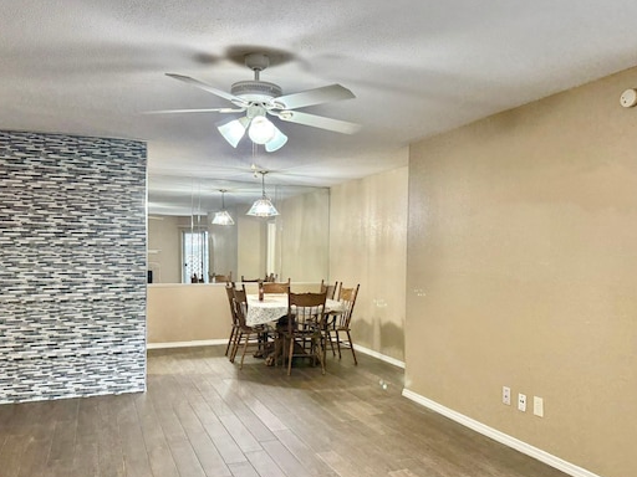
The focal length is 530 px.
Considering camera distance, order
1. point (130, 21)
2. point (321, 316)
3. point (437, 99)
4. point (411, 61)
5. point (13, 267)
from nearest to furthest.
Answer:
point (130, 21) < point (411, 61) < point (437, 99) < point (13, 267) < point (321, 316)

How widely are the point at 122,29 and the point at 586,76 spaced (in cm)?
239

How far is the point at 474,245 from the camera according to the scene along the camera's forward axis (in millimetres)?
3907

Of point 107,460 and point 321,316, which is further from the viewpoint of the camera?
point 321,316

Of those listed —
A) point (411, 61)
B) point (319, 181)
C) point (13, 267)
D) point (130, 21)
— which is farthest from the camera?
point (319, 181)

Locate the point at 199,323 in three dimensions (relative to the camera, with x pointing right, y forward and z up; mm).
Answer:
(-1557, 6951, -1120)

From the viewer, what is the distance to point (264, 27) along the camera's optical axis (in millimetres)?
2345

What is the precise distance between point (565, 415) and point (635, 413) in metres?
0.46

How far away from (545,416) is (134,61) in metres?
3.11

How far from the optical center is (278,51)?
8.58 ft

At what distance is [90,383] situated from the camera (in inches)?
182

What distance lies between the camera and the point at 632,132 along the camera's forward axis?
279 centimetres

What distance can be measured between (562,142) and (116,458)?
3.31 meters

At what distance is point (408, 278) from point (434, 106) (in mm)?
1674

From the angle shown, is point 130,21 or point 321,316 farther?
point 321,316

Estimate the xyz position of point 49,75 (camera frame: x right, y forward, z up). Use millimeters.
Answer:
(-1492, 2988, 905)

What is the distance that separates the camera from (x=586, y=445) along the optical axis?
296 cm

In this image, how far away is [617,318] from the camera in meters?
2.81

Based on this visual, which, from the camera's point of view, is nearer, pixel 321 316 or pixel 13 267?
pixel 13 267

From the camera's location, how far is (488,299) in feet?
12.3

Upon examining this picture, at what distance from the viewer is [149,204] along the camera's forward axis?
23.2ft

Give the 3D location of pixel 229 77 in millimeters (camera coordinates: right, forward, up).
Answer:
(-498, 3012, 900)

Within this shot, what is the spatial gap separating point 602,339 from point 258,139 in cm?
216
